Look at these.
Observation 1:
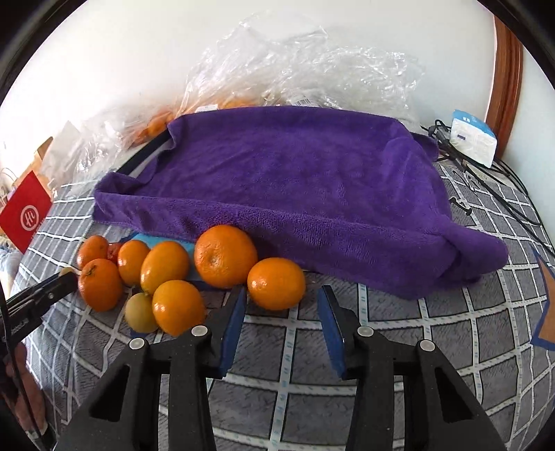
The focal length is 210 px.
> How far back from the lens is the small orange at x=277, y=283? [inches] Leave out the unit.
4.3
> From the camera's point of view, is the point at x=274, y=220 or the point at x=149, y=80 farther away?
point at x=149, y=80
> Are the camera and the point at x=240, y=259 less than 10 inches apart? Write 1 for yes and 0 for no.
1
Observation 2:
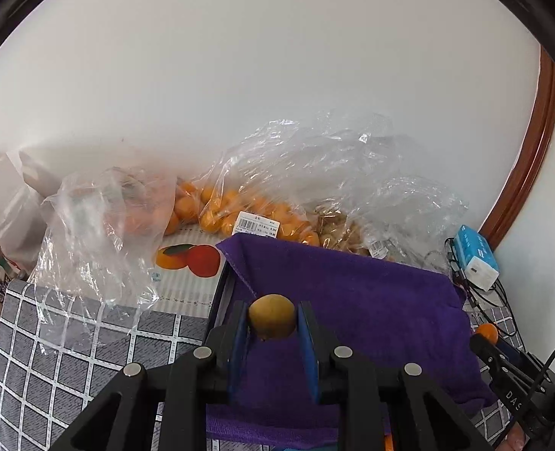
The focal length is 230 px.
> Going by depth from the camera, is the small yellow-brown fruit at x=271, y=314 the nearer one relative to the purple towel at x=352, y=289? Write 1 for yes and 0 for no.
1
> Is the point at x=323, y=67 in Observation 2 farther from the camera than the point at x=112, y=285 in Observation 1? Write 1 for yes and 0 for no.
1
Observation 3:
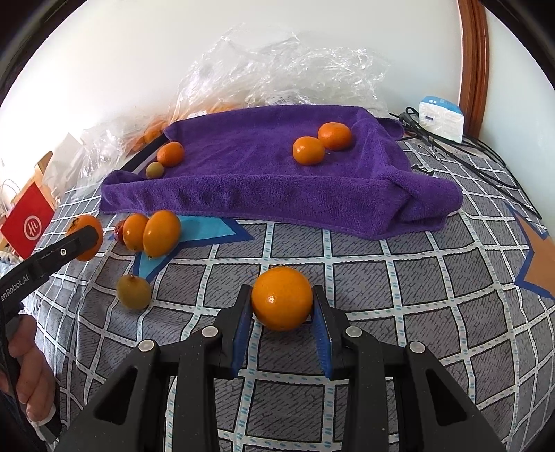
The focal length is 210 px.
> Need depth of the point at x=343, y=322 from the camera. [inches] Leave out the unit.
3.3
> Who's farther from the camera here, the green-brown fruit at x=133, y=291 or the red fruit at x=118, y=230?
red fruit
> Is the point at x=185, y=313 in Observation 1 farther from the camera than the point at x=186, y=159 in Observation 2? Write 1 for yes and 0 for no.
0
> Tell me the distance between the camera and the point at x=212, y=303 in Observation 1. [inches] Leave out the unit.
5.1
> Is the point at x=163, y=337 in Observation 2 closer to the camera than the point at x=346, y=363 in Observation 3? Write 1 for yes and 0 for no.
0
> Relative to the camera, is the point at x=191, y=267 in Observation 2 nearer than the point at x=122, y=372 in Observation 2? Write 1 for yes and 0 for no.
0
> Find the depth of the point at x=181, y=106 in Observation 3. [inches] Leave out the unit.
14.2
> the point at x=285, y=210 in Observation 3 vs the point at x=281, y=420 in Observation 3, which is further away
point at x=285, y=210 in Observation 3
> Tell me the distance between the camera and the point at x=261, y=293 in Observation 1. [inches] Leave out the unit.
4.3
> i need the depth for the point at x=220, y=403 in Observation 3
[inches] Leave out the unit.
3.3
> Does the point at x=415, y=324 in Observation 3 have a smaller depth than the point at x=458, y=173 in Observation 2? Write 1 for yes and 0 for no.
1
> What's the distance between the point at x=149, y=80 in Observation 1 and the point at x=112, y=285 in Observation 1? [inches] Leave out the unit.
20.0
